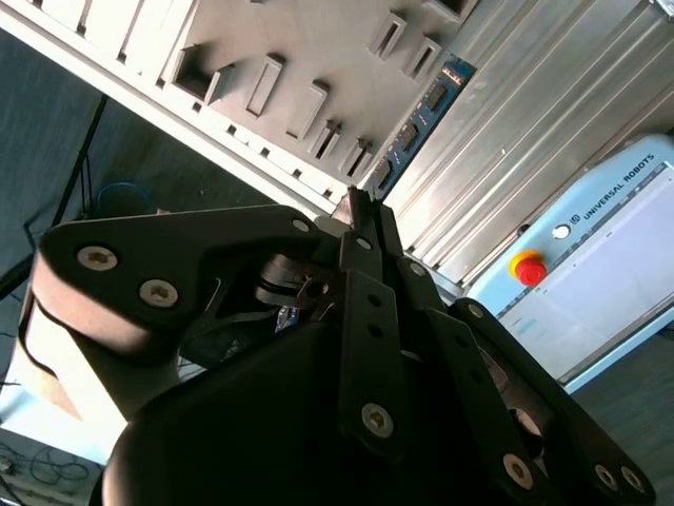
Side to side, the width of the red button is about 1.2 in.
